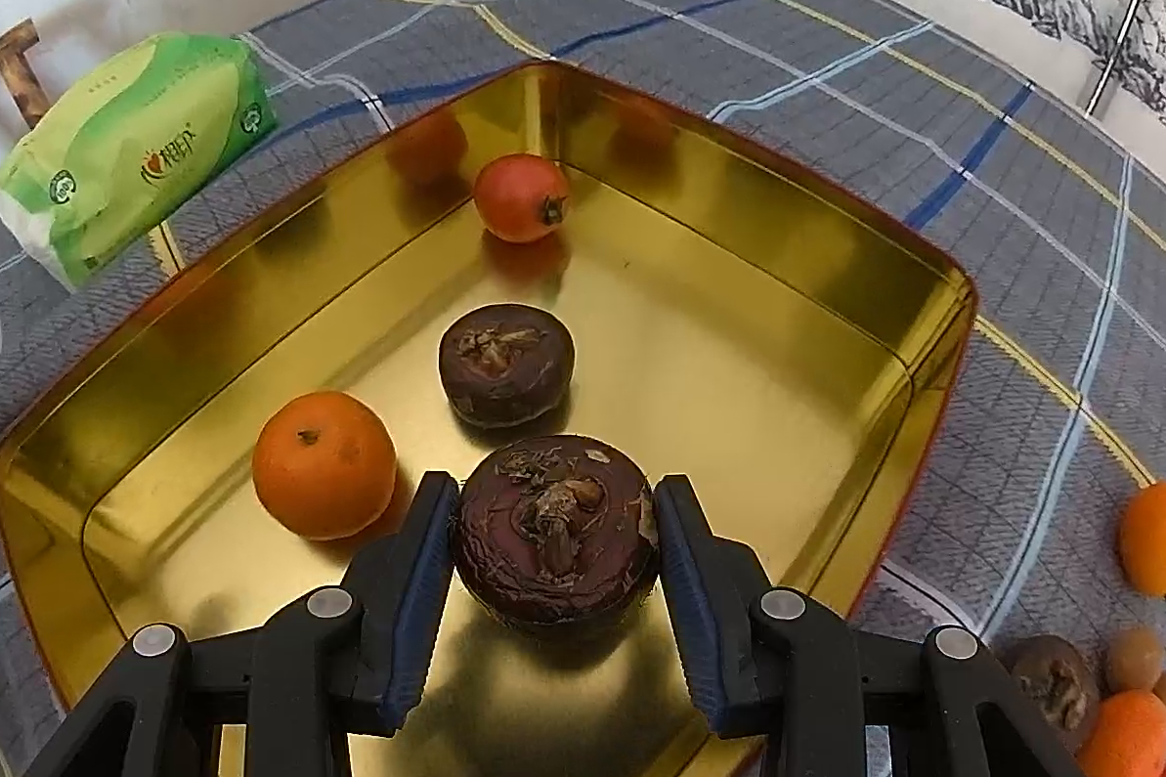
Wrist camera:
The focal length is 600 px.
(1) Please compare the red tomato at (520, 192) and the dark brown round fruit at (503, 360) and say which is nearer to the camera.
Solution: dark brown round fruit
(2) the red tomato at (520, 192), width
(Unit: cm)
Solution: 3
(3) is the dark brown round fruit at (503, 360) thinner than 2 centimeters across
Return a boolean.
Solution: false
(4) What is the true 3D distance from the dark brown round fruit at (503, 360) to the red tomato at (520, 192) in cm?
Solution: 6
